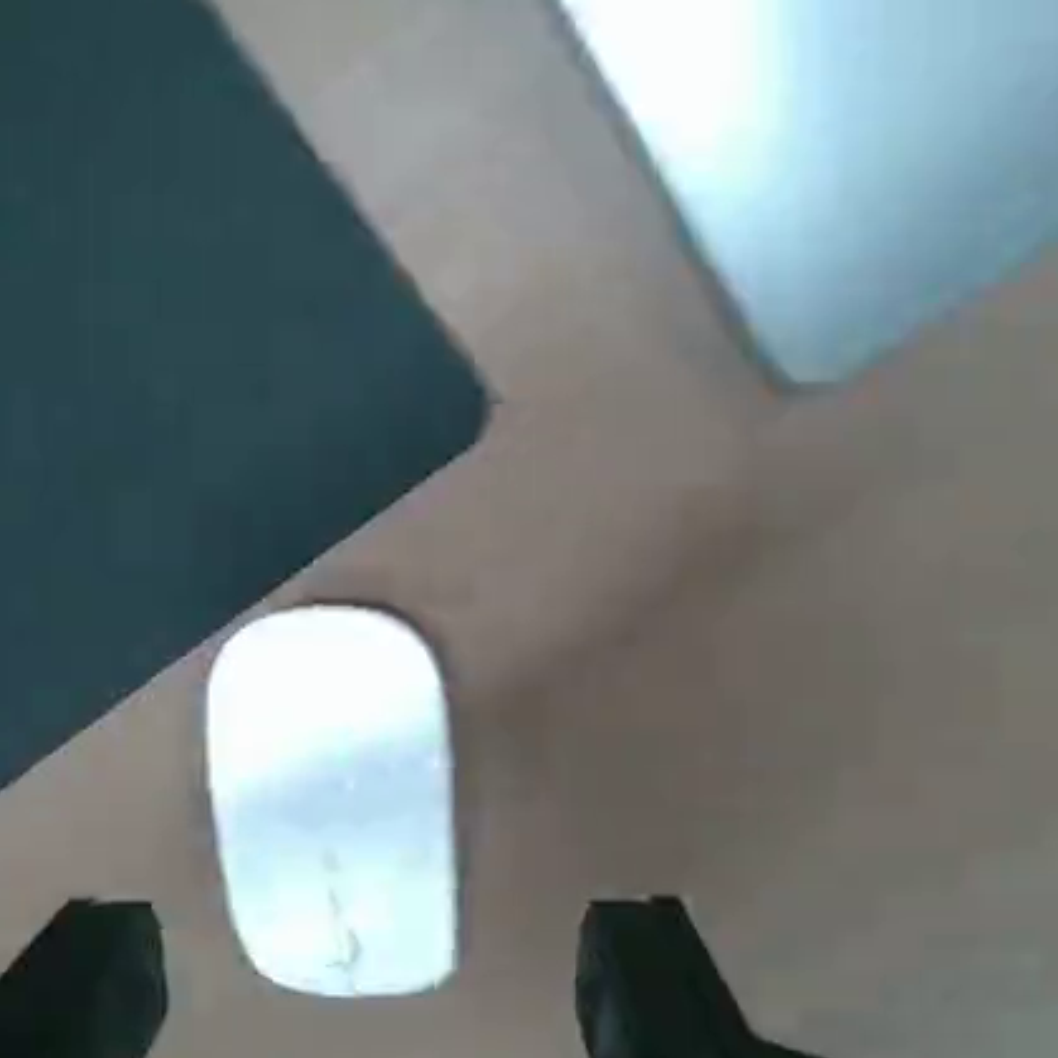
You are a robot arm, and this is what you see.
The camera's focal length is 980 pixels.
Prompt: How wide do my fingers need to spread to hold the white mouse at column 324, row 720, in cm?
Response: I'd say 6.0cm.

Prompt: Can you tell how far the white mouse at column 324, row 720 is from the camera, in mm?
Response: 232mm.

